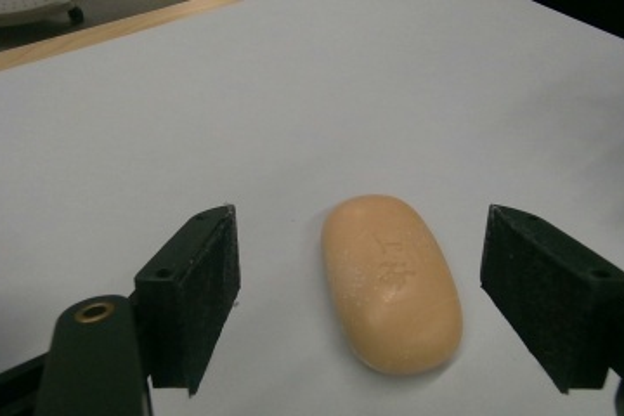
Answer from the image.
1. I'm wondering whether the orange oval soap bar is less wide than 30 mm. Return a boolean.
False
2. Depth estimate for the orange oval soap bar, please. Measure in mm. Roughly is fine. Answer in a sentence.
The orange oval soap bar sits about 166 mm away.
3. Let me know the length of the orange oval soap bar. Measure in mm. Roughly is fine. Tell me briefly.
Roughly 87 mm at its longest.
